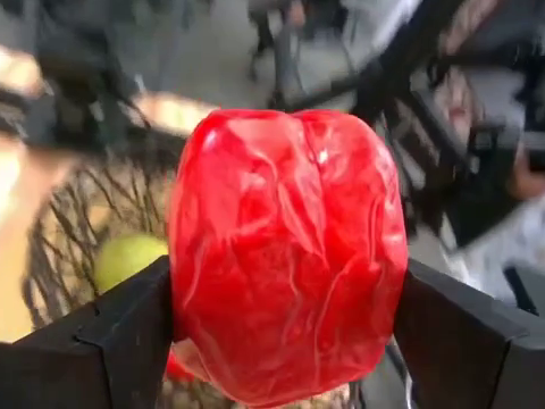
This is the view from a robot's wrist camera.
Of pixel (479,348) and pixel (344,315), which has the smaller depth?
It looks like pixel (479,348) is nearer.
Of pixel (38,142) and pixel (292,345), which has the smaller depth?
It looks like pixel (292,345) is nearer.
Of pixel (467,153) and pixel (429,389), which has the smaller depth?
It looks like pixel (429,389) is nearer.
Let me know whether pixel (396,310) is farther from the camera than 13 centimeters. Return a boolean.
false
